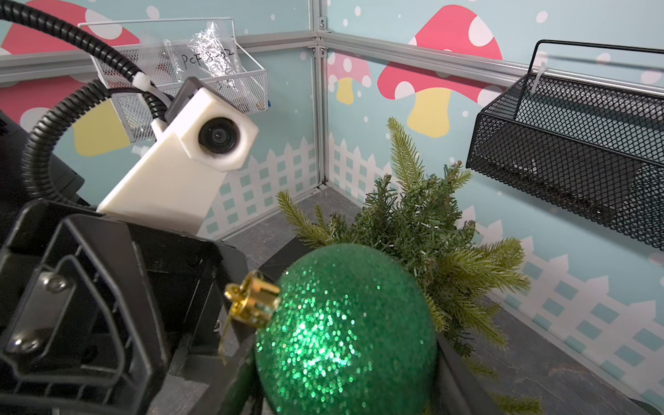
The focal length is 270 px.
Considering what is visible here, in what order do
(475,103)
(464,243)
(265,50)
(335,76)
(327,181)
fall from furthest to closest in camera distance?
1. (327,181)
2. (335,76)
3. (265,50)
4. (475,103)
5. (464,243)

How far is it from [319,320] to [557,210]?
567 mm

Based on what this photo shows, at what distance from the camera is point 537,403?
206 millimetres

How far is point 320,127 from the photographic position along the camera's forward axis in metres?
0.864

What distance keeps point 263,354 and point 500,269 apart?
0.181 meters

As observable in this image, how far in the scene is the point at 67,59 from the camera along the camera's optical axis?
454 mm

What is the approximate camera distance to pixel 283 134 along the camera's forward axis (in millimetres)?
810

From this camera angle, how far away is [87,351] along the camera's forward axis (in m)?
0.117

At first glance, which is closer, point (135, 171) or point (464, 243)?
point (135, 171)

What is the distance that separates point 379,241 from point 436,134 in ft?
1.415

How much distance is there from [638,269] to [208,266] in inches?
24.23

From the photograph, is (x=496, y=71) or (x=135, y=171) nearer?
(x=135, y=171)

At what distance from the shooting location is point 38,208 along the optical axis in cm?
12.8

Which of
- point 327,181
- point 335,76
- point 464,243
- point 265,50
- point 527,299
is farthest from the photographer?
point 327,181

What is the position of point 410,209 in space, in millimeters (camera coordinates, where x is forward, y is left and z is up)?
(242, -72, -1)

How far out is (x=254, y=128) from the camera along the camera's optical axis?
0.509 feet

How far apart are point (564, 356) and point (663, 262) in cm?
22.6

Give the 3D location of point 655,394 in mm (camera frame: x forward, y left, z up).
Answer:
(446, -568, -305)

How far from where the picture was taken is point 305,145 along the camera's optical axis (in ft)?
2.891

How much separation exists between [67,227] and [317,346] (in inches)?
4.88

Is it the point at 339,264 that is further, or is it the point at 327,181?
the point at 327,181

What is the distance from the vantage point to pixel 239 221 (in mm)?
848

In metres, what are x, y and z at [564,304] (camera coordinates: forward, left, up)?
(0.511, -0.461, -0.179)
